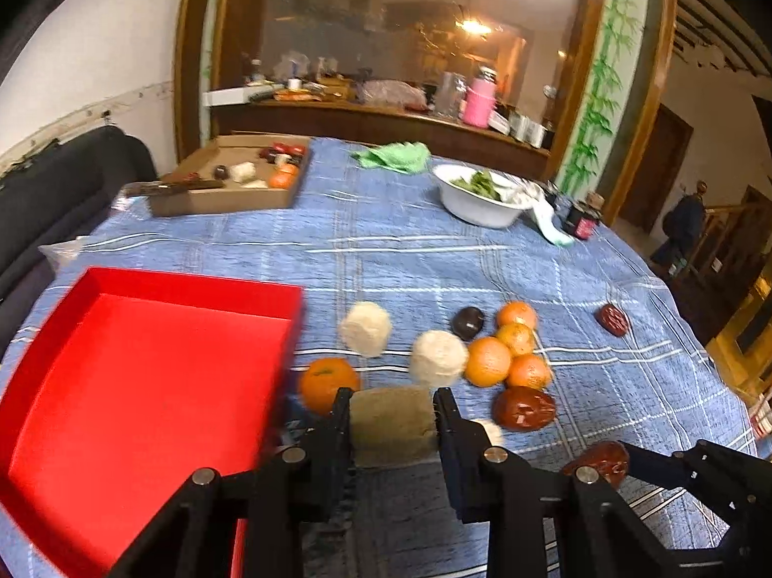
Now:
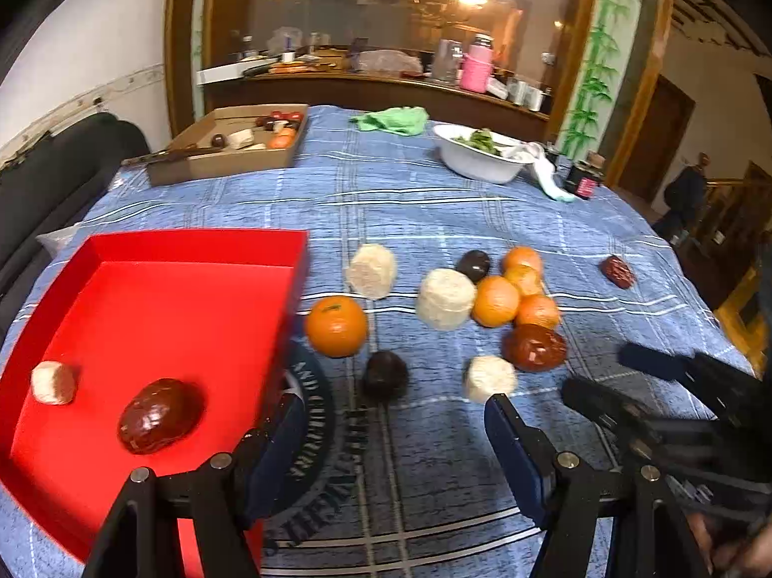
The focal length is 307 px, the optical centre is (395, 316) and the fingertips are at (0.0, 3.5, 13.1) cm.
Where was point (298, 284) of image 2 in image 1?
[293, 338]
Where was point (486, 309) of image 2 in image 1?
[478, 371]
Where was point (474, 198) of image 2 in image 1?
[471, 246]
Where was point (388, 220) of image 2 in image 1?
[385, 272]
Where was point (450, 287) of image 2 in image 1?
[442, 351]
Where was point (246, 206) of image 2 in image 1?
[244, 250]
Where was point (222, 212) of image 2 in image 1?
[220, 254]
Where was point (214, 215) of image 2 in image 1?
[211, 257]
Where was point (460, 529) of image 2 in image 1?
out of view
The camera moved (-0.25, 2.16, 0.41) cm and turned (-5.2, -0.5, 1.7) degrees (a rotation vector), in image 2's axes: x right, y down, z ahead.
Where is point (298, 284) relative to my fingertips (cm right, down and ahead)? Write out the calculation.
In image 1: (293, 338)
Lens distortion: too large to triangulate
Estimated depth ≈ 18.8 cm
Right of the camera ≈ -6.2 cm
Down from the camera ≈ -2.1 cm
From the fingertips = (right, down, depth) - fingertips = (-6.2, -2.1, 18.8) - (0.0, 3.5, 13.1) = (-6.2, -5.6, 5.7) cm
If I closed now, would that point be between the fingertips? no
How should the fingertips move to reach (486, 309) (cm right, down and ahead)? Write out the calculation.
In image 1: (478, 371)
Lens distortion: too large to triangulate
Estimated depth ≈ 19.4 cm
Right of the camera ≈ 6.0 cm
Down from the camera ≈ -0.5 cm
From the fingertips = (right, down, depth) - fingertips = (6.0, -0.5, 19.4) - (0.0, 3.5, 13.1) = (6.0, -4.0, 6.3) cm
If I closed now, would that point be between the fingertips? no
